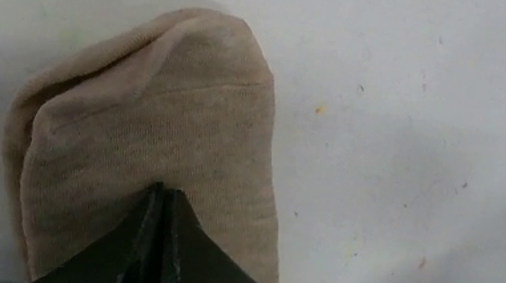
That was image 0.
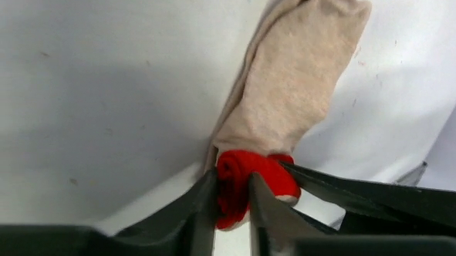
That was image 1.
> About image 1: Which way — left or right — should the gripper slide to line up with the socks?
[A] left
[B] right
[B]
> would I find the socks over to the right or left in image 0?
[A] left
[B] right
[A]
